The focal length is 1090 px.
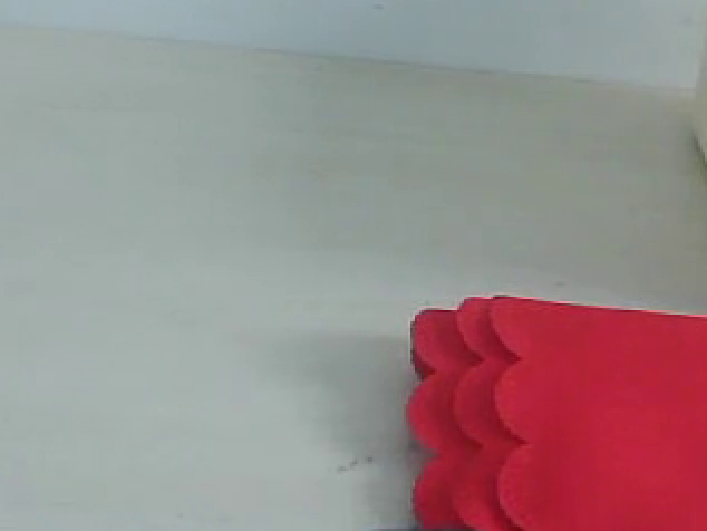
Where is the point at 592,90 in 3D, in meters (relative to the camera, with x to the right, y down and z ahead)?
(0.145, -0.106, 0.666)

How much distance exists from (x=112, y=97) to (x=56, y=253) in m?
0.159

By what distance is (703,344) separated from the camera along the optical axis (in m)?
0.406

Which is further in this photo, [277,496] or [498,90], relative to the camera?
[498,90]

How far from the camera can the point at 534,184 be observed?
1.847 ft

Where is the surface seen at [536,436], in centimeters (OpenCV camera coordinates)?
(6.3, 5.8, 37.0)

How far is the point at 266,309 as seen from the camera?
0.457 meters

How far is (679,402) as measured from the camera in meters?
0.386

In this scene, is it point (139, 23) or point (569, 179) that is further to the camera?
point (139, 23)

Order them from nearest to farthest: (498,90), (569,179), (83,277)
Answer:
(83,277) → (569,179) → (498,90)

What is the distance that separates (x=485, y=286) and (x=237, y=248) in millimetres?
112

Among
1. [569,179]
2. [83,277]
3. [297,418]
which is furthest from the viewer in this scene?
[569,179]

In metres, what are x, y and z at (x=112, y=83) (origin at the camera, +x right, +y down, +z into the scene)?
(-0.134, -0.101, 0.631)

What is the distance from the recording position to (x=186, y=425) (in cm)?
39.6

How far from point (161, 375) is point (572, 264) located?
19.6 centimetres

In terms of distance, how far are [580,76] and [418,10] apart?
10.9cm

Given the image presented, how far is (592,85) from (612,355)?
1.020ft

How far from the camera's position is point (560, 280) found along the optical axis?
489 millimetres

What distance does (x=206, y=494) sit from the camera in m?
0.367

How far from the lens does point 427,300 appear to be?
470 mm

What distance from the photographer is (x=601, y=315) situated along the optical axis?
41.3cm

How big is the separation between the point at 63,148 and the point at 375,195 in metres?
0.159

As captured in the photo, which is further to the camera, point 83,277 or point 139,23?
point 139,23
